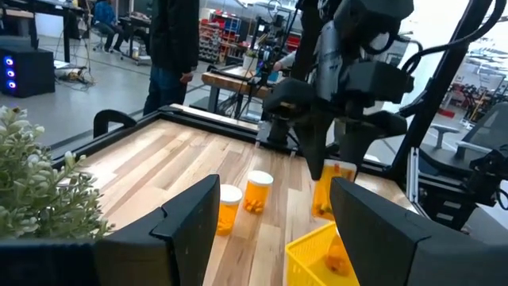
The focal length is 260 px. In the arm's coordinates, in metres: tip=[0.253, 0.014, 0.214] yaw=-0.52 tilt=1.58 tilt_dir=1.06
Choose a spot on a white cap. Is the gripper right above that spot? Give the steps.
White cap: at (259, 178)
Going straight down, the gripper lands: below the image
Offset right in the image: about 0.028 m
Offset up in the image: about 0.310 m
Image right, in the arm's axes = (cos(yaw), sin(yaw)) = (cos(-0.52), sin(-0.52)) = (0.868, -0.497)
Image up, in the arm's axes = (-sin(yaw), cos(yaw)) = (0.497, 0.868)
Move = offset right * image right + offset up * image up = 0.028 * (0.868, -0.497) + 0.310 * (0.497, 0.868) = (0.178, 0.255) m
New position = tip + move = (0.253, 0.014) + (0.178, 0.255) = (0.431, 0.269) m
Distance to move = sqrt(0.178^2 + 0.255^2) = 0.311 m
Lined up (within 0.02 m)? 0.311 >= 0.02, so no
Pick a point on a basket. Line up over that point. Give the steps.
Basket: at (309, 273)
Going straight down, the gripper lands: below the image
Offset right in the image: about 0.091 m
Offset up in the image: about 0.134 m
Image right, in the arm's axes = (cos(yaw), sin(yaw)) = (cos(-0.52), sin(-0.52)) = (0.868, -0.497)
Image up, in the arm's axes = (-sin(yaw), cos(yaw)) = (0.497, 0.868)
Move = offset right * image right + offset up * image up = 0.091 * (0.868, -0.497) + 0.134 * (0.497, 0.868) = (0.146, 0.071) m
New position = tip + move = (0.253, 0.014) + (0.146, 0.071) = (0.399, 0.085) m
Distance to move = sqrt(0.146^2 + 0.071^2) = 0.162 m
Lined up to begin with (within 0.02 m)? 0.162 >= 0.02, so no
